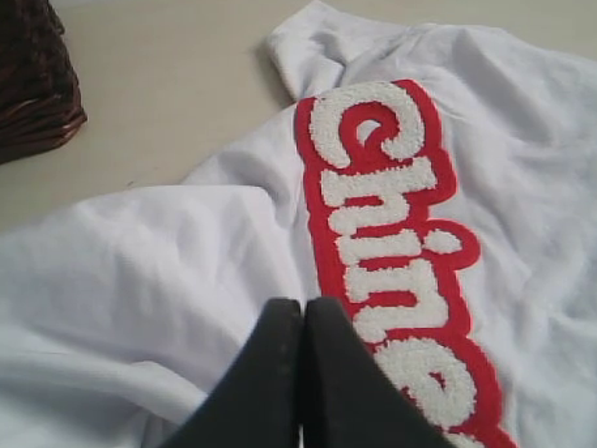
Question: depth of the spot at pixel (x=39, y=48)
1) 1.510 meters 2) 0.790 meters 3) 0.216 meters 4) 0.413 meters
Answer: 4

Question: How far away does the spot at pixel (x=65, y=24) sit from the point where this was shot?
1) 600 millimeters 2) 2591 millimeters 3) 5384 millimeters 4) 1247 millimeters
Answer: 1

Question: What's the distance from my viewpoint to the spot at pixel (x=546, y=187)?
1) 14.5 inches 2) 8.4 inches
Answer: 1

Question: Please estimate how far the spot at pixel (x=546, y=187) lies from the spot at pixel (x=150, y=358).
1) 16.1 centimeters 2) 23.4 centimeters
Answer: 2

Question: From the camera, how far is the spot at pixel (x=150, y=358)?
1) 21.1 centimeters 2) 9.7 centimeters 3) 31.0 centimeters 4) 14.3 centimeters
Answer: 3

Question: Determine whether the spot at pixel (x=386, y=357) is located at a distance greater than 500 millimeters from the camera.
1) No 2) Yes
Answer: 1

